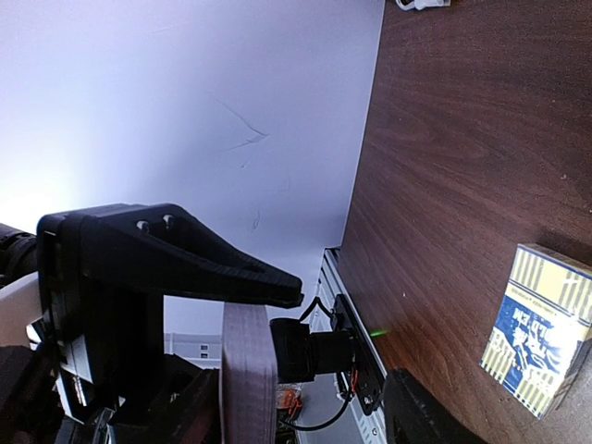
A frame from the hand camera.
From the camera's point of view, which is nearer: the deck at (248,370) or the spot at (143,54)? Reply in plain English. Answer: The deck at (248,370), it seems.
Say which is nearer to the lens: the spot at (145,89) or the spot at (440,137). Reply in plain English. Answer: The spot at (440,137) is in front.
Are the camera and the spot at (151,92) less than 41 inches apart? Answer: yes
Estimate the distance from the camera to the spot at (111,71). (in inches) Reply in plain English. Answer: Maybe 15.6 inches.
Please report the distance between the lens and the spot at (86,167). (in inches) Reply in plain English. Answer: I'd estimate 18.1 inches.
